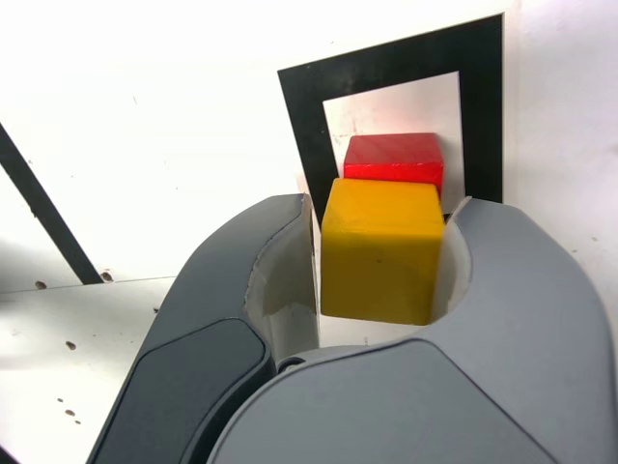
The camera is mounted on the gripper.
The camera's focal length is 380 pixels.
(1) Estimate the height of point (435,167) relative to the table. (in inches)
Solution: Around 1.7 inches
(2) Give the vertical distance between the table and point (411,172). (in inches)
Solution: Around 1.7 inches
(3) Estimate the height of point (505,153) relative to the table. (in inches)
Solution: Around 0.0 inches
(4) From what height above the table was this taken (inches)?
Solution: Around 7.3 inches
